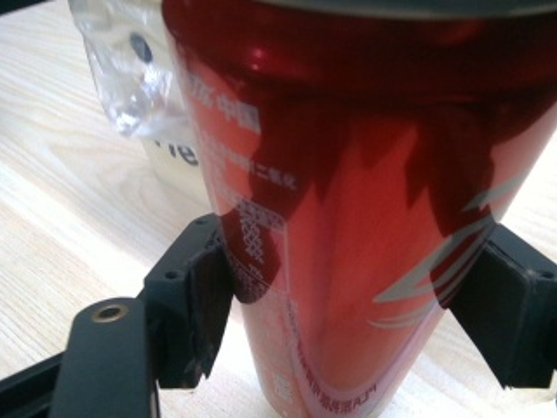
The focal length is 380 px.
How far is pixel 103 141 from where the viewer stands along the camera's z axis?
0.306 m

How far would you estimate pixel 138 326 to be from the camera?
0.062m

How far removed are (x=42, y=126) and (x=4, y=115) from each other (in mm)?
41

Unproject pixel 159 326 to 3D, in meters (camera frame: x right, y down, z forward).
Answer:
(-0.021, 0.021, 0.069)

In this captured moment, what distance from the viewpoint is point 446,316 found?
0.640 feet

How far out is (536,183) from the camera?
0.257 m

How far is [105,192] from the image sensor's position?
0.881 feet

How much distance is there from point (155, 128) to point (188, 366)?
126mm

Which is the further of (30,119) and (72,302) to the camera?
(30,119)

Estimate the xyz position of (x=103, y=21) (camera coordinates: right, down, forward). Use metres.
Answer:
(-0.079, -0.085, 0.177)

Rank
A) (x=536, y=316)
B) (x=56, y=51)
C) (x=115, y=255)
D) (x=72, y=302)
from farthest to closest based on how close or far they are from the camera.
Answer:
1. (x=56, y=51)
2. (x=115, y=255)
3. (x=72, y=302)
4. (x=536, y=316)

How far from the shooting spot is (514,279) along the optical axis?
69mm

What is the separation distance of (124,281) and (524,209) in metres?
0.256

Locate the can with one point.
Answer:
[371, 216]

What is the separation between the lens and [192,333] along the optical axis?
0.073m

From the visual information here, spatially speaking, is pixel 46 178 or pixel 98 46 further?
pixel 46 178

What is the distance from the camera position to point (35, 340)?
0.651 feet

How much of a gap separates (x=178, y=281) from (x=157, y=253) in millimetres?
171
